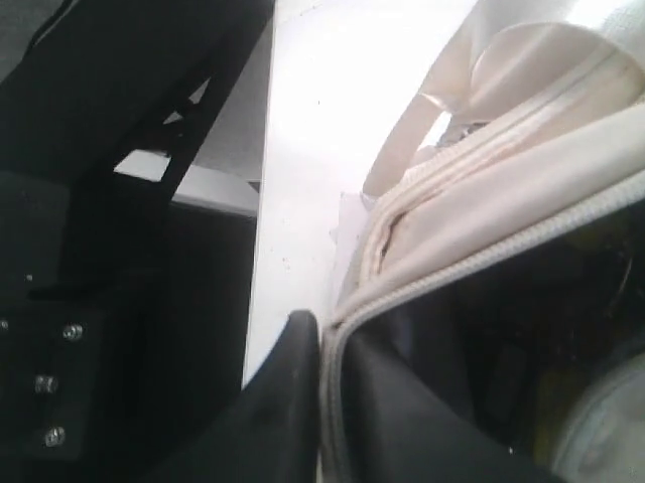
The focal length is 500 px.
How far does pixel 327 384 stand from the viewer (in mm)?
99

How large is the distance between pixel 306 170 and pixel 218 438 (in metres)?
0.215

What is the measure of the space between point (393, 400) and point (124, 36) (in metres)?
0.277

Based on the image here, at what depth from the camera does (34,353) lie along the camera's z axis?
0.222 metres

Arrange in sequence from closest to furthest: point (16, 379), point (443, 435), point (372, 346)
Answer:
point (443, 435), point (372, 346), point (16, 379)

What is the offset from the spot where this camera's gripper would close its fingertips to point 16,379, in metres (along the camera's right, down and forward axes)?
(-0.134, 0.036, 0.098)

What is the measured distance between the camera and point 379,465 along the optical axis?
62 millimetres

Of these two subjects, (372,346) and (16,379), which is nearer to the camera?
(372,346)

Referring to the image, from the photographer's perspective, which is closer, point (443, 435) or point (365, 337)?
point (443, 435)

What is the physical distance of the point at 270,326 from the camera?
0.262 m

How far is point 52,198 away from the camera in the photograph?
286 mm

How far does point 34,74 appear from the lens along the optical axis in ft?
0.939

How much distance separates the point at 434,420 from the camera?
7.3 centimetres

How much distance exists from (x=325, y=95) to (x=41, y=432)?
21.7 centimetres

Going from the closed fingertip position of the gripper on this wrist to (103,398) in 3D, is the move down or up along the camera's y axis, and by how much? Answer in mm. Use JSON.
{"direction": "down", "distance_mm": 53}

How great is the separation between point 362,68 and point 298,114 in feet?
0.147

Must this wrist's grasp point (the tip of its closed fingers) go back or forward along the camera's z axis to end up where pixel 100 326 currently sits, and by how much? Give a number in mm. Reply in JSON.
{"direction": "forward", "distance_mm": 111}

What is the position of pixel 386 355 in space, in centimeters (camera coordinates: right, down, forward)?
(1.2, 2.6, 9.4)

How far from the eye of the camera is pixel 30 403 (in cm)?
22.0

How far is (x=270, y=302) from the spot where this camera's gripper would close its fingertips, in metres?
0.147

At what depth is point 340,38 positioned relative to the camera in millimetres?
290

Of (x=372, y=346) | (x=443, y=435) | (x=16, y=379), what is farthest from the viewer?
(x=16, y=379)

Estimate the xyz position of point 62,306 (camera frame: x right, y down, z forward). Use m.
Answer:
(-0.118, 0.040, 0.229)

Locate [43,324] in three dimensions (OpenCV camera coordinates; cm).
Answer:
(-12.4, 4.7, 22.4)

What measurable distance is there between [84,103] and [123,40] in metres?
0.042

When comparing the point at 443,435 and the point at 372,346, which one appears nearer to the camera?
the point at 443,435

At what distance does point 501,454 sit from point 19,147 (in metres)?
0.304
